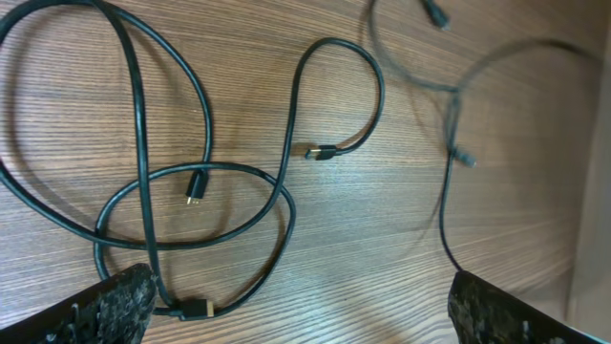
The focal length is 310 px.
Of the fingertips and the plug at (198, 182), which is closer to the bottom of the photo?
the fingertips
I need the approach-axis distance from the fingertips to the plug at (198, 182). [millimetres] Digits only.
143
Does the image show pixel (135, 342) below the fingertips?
yes
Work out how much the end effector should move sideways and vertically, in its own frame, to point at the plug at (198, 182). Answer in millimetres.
84 to the left, then 42 down
